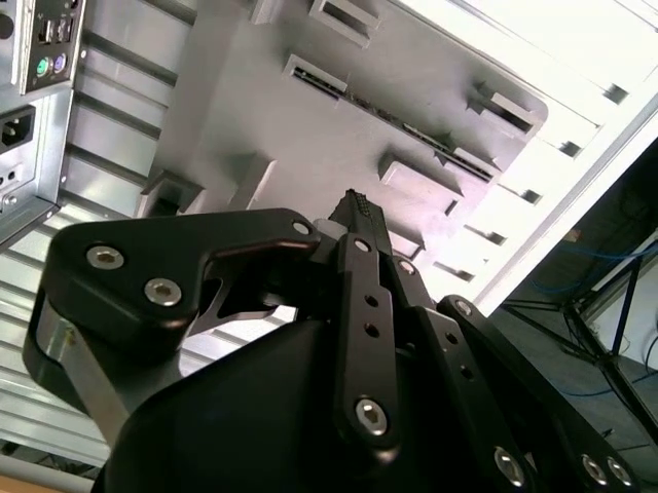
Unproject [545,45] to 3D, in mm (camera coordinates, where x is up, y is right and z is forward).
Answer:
(116, 128, 237)

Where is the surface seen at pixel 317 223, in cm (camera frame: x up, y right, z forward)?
(0.7, -0.4, 13.8)

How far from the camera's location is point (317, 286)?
0.374 ft

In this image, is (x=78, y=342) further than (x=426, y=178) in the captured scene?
No

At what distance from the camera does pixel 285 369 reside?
0.076m

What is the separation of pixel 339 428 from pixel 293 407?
11mm

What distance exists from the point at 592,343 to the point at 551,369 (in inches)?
21.61

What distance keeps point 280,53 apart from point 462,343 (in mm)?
208

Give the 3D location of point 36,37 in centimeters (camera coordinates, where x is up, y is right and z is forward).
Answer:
(10.4, -14.7, 20.4)

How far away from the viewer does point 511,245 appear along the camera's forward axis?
310mm

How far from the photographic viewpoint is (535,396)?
95 mm

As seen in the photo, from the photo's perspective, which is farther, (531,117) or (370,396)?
(531,117)

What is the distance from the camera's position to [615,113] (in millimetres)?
255

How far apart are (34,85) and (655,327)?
154.0cm

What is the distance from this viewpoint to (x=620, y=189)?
1056mm

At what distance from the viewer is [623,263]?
36.80 inches

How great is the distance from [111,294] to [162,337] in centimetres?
1.2

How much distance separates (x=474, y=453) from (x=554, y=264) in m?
1.291

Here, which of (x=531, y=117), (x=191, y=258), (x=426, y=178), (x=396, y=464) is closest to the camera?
(x=396, y=464)

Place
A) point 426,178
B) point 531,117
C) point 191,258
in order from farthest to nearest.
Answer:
1. point 426,178
2. point 531,117
3. point 191,258

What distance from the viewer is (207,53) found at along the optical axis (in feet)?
0.802

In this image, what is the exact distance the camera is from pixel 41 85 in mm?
225

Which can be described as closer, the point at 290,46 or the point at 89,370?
the point at 89,370
